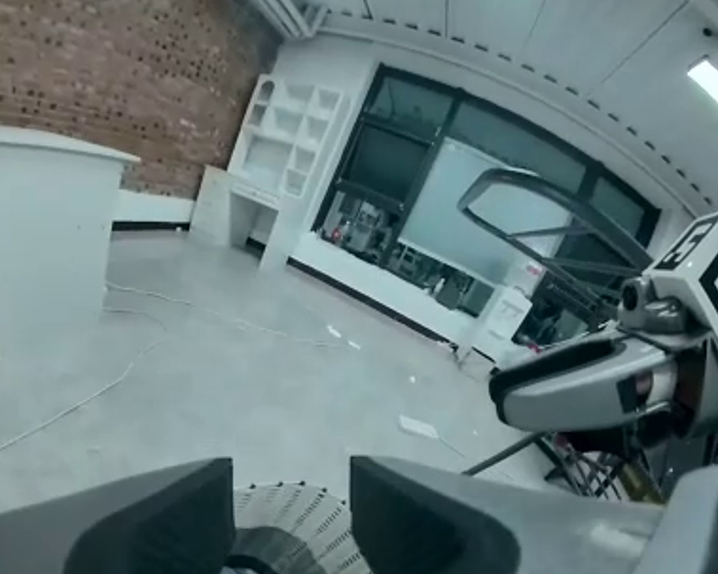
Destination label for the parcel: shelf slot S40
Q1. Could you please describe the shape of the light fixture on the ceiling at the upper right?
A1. The ceiling light is a long rectangle.

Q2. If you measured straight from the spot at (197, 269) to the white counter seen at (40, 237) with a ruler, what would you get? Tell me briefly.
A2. approx 4.6 feet

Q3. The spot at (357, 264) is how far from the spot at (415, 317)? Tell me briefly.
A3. About 2.7 feet.

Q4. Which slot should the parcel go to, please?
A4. Slot S40

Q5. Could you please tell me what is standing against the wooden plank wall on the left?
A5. That wall is brick, not wood.

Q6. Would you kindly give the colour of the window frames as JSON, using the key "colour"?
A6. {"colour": "black"}

